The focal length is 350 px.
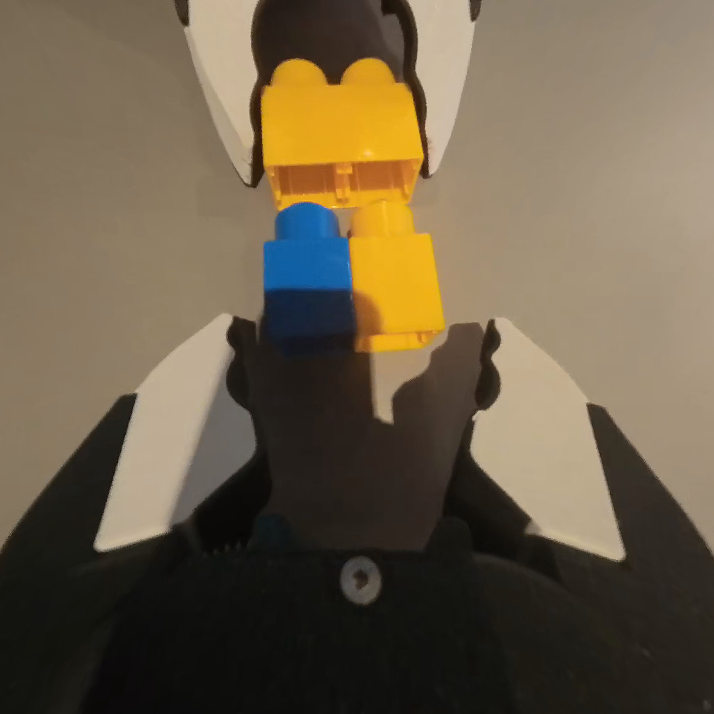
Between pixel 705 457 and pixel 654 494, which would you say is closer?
pixel 654 494

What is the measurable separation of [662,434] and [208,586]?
0.602 ft

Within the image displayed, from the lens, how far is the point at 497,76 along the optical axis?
0.18 metres

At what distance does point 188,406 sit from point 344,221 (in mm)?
114

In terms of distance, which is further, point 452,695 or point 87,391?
point 87,391

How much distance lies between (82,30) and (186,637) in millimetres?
271

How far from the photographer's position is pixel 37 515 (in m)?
0.06

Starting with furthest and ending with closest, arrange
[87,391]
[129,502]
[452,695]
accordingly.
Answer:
[87,391], [129,502], [452,695]

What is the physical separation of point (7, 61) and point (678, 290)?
1.146 feet

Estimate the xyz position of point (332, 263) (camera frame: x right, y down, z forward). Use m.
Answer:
(-0.009, -0.034, 0.125)

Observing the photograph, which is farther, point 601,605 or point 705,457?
point 705,457

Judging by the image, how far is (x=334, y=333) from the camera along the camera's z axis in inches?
4.77

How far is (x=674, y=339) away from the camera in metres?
0.16

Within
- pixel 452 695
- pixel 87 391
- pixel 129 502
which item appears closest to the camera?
pixel 452 695

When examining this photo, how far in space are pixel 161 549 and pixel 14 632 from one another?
0.02m

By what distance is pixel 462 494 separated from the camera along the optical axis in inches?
2.99

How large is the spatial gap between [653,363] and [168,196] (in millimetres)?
236

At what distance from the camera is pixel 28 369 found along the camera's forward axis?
14.4 centimetres

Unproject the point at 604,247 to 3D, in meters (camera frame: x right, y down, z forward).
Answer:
(0.122, -0.055, 0.167)

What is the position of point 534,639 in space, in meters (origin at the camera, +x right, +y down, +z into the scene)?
(0.022, 0.035, 0.046)

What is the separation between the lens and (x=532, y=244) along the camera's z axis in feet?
0.54

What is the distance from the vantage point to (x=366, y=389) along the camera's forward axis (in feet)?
0.49

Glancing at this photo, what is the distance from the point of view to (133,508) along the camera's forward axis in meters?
0.06
